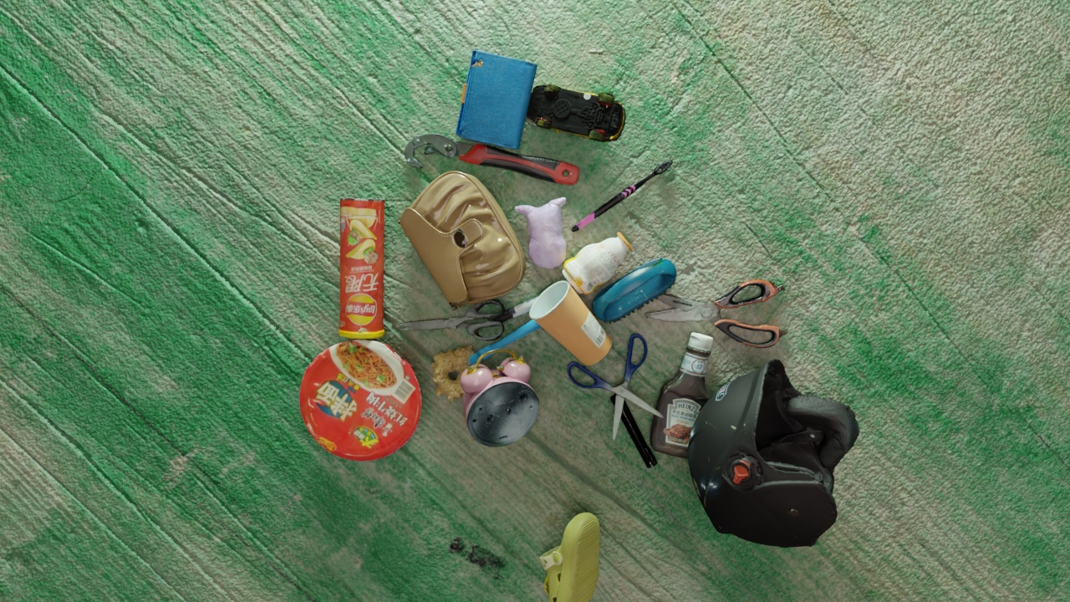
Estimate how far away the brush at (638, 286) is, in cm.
117.5
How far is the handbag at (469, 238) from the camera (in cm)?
116.6
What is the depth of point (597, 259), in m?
1.15
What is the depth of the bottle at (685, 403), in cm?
120.9
